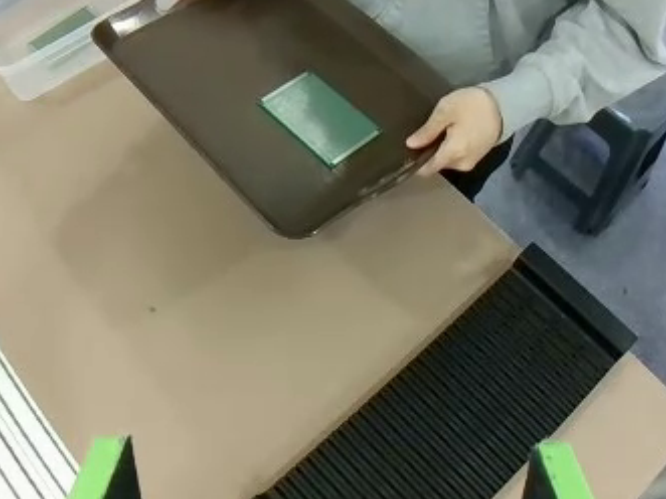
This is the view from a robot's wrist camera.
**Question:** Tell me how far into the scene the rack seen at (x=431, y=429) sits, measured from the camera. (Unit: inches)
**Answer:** 31.2 inches

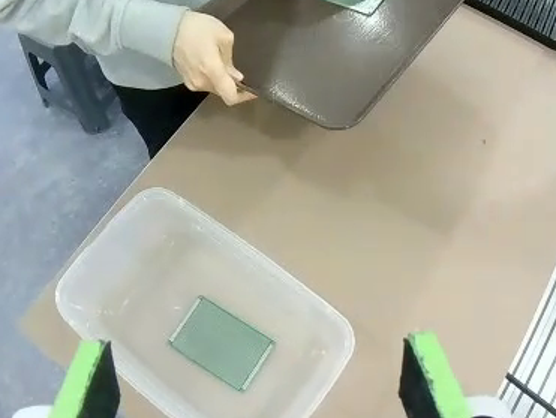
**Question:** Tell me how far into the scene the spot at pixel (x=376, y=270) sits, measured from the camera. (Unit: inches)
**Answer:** 28.7 inches

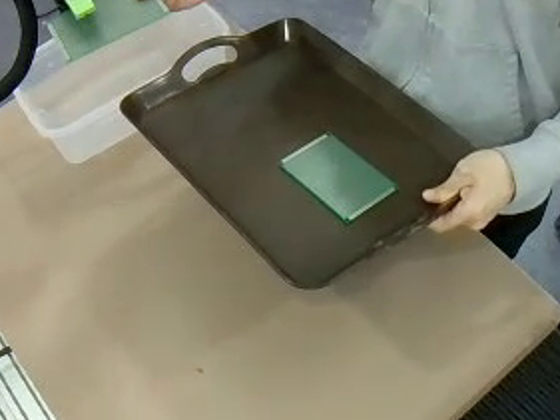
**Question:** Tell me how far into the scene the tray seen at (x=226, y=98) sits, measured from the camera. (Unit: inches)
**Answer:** 35.9 inches

